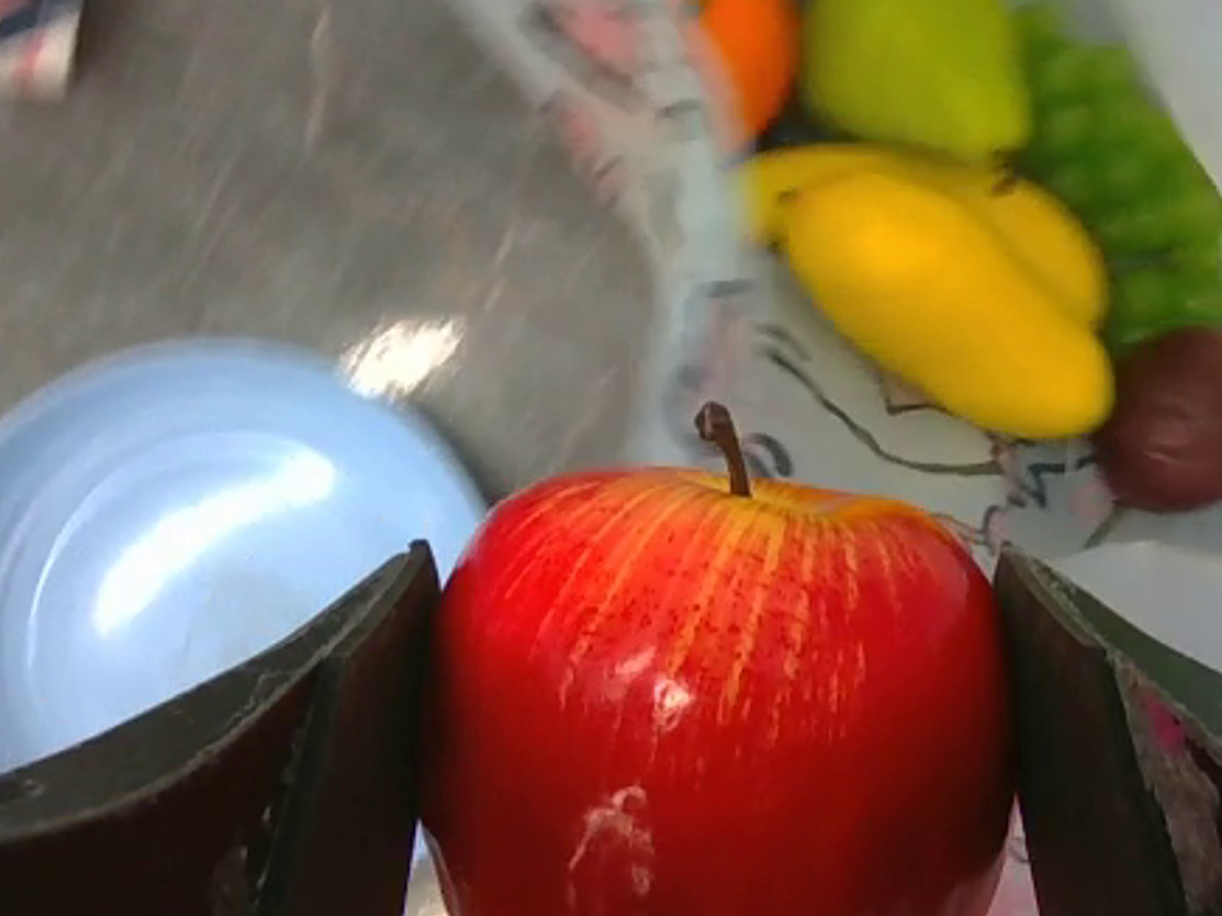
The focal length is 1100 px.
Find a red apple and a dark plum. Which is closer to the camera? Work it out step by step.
Red apple: pixel (717, 771), depth: about 10.5 cm
Dark plum: pixel (1184, 420), depth: about 35.7 cm
Depths: 10.5 < 35.7
Closer: red apple
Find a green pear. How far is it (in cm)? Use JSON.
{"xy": [914, 40], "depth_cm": 34.3}
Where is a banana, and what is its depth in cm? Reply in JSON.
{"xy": [942, 296], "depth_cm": 32.1}
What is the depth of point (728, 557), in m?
0.117
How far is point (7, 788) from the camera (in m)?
0.078
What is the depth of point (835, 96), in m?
0.360
